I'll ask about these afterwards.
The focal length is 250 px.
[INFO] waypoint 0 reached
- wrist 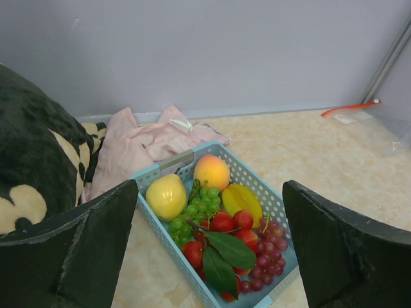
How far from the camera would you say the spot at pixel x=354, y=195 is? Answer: 588 millimeters
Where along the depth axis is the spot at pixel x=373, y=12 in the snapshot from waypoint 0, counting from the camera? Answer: 713 millimeters
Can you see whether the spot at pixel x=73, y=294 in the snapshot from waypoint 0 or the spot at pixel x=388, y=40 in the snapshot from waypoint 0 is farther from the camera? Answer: the spot at pixel x=388, y=40 in the snapshot from waypoint 0
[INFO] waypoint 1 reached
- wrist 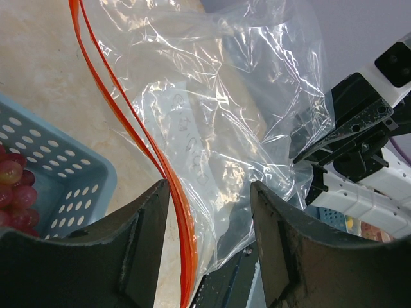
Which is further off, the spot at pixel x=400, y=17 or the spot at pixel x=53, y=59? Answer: the spot at pixel x=400, y=17
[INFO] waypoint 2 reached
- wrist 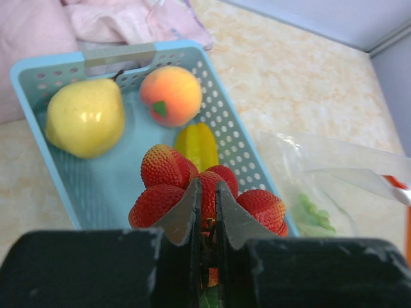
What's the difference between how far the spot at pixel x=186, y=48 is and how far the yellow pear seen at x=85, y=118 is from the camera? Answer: 71 millimeters
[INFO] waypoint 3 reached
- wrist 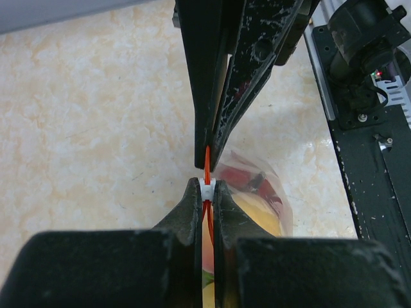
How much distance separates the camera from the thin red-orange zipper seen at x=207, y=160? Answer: 141 millimeters
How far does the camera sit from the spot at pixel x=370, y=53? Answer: 308 millimeters
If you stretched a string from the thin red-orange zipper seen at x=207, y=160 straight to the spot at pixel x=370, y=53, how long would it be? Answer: 292 millimeters
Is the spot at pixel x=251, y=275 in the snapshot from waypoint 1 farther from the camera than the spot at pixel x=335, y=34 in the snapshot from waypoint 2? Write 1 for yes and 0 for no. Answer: 0
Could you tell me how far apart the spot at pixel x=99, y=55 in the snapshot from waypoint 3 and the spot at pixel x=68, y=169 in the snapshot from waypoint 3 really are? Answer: 238 millimeters
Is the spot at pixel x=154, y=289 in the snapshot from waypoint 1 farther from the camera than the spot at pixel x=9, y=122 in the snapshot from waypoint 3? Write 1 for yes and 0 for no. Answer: 0
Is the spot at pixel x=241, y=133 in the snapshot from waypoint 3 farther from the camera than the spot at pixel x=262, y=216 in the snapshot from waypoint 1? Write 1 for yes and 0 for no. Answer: 1
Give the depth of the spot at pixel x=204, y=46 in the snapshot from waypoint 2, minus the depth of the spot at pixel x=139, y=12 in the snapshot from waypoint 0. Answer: -160 millimeters
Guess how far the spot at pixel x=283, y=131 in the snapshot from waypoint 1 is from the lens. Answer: 274 millimeters
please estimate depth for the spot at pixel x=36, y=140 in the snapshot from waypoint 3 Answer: 480 millimeters
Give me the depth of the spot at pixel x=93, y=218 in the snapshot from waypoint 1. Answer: 200 millimeters
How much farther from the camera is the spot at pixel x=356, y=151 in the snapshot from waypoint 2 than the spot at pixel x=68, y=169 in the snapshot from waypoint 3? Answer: 108 millimeters
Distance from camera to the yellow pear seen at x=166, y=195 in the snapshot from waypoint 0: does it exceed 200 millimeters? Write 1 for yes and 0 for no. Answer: 1
